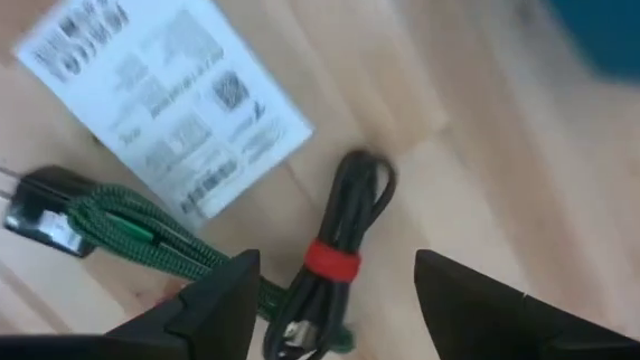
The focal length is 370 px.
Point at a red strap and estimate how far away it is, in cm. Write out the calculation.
Location: (333, 264)
Edge pixels: (306, 253), (357, 272)
Apparent span = sqrt((357 - 306)**2 + (272 - 253)**2) = 54 px
Actual span ~ 2.8 cm
Depth = focal length * actual span / apparent span = 370 * 2.8 / 54 = 19.2 cm
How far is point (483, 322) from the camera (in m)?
0.073
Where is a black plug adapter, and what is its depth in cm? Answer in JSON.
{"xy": [48, 187], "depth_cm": 16.8}
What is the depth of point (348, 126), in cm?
19.8
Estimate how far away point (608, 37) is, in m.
0.169
